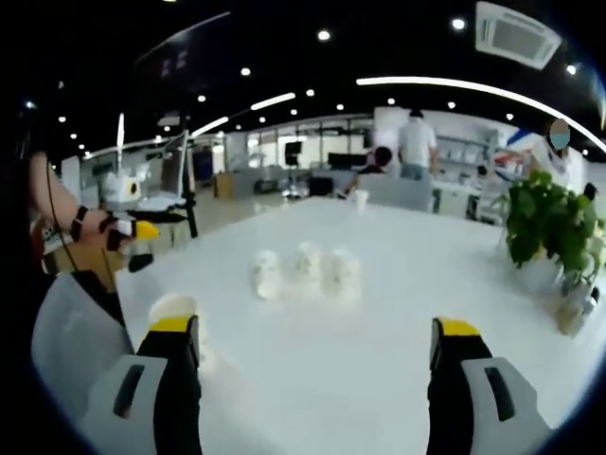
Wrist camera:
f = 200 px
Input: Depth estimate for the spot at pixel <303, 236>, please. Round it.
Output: About 0.7 metres.
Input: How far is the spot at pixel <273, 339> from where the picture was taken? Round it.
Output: About 0.3 metres.
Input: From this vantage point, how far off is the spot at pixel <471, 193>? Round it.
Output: About 2.1 metres.
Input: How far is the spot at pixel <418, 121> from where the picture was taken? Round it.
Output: About 1.9 metres.
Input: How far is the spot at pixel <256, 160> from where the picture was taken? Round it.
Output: About 5.7 metres.
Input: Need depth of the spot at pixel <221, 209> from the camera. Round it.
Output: About 4.4 metres.
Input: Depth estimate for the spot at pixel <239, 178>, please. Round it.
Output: About 5.2 metres.
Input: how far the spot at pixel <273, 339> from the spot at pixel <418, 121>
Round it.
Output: About 2.5 metres.
